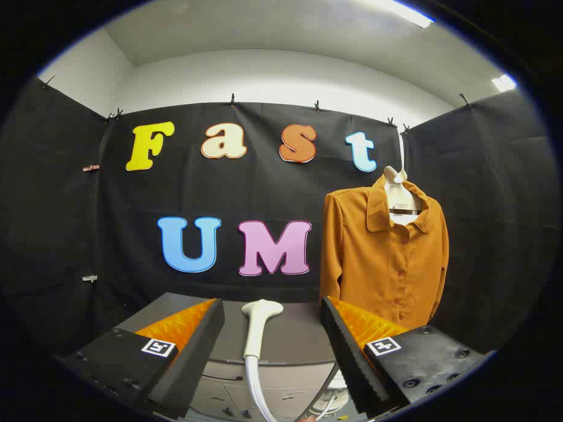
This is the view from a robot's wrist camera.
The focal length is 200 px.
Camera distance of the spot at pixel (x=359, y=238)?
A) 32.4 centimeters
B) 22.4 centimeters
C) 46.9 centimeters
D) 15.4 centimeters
C

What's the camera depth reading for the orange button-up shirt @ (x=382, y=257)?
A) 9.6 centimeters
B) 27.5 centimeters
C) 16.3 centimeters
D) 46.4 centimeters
D

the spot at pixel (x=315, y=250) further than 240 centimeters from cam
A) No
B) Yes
A

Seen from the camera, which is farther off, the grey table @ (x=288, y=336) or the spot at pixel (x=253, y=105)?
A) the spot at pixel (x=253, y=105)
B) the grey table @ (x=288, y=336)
A

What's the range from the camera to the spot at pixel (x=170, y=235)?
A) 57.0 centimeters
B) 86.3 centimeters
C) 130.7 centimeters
B

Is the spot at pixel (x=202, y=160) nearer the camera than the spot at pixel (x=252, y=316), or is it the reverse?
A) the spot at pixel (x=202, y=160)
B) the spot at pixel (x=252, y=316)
B

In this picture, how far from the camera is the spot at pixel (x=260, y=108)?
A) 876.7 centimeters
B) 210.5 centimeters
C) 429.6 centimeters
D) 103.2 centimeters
D

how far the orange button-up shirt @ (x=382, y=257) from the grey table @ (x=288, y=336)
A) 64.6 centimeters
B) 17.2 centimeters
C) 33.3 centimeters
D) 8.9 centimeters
C

